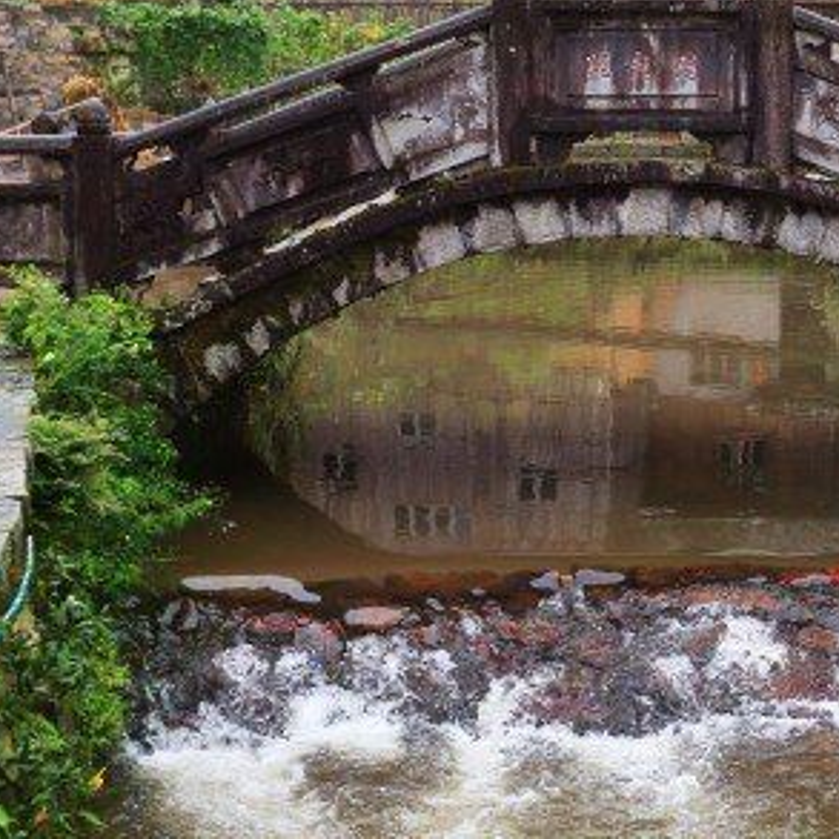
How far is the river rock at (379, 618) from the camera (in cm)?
883.2
